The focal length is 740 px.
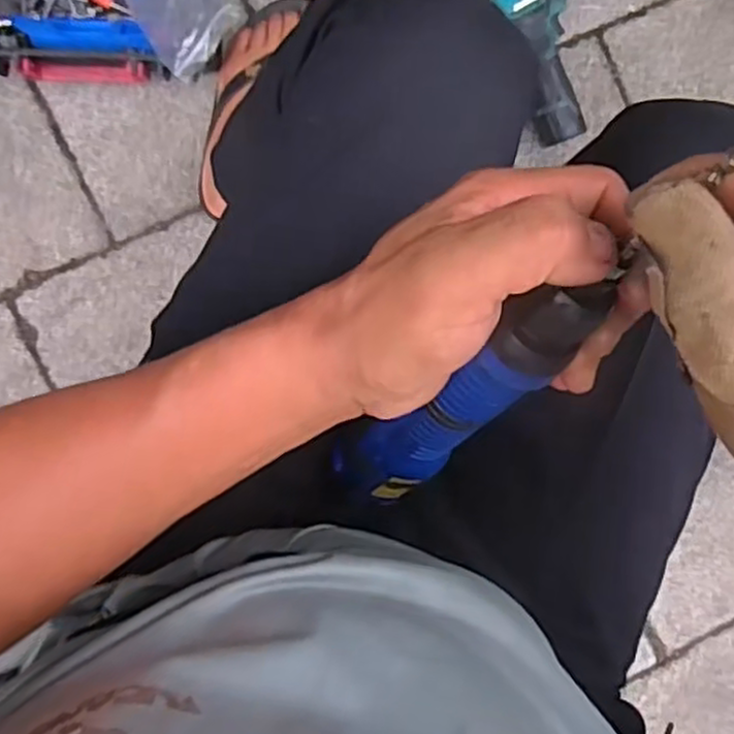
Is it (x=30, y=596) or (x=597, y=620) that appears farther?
(x=597, y=620)

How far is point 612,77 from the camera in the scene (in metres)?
0.84

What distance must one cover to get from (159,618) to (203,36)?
0.56 m

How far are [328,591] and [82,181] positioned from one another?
661mm

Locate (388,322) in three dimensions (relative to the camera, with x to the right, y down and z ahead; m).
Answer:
(0.008, -0.016, 0.241)

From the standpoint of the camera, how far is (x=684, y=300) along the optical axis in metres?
0.20

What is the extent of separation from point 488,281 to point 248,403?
110mm

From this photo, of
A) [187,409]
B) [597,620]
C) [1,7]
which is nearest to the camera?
[187,409]

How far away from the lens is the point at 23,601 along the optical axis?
0.30m

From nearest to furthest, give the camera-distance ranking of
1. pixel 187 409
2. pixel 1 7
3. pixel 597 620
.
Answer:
pixel 187 409, pixel 597 620, pixel 1 7

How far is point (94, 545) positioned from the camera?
307mm

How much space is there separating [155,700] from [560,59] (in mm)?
785

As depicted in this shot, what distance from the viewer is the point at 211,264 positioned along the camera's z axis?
1.343ft

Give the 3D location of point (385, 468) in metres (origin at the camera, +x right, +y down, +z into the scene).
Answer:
(0.012, 0.052, 0.412)

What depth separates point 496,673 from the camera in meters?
0.32

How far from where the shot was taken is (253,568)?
34.3 cm

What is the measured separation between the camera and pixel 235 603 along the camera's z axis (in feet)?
1.05

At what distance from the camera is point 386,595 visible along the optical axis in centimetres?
33.6

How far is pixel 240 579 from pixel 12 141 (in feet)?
2.24

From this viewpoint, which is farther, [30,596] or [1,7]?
[1,7]

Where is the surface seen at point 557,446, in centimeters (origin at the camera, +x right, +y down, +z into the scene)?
(11.1, 4.3, 42.1)

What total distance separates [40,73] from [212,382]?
635 millimetres
